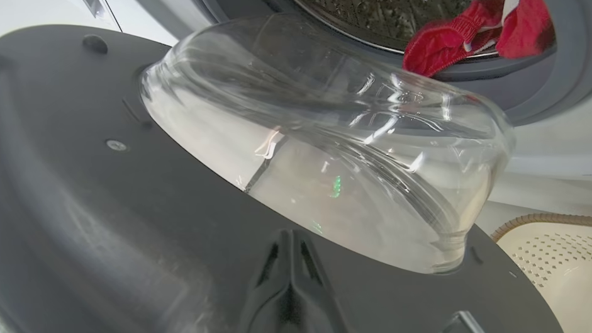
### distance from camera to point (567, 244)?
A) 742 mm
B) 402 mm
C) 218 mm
B) 402 mm

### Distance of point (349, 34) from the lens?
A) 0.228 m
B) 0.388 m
B) 0.388 m

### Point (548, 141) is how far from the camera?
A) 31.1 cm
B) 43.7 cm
A) 31.1 cm

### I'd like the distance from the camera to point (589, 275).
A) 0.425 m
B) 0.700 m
A) 0.425 m

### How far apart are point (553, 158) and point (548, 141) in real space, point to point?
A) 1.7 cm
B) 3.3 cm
B) 3.3 cm

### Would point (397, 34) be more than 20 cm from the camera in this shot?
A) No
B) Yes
B) Yes

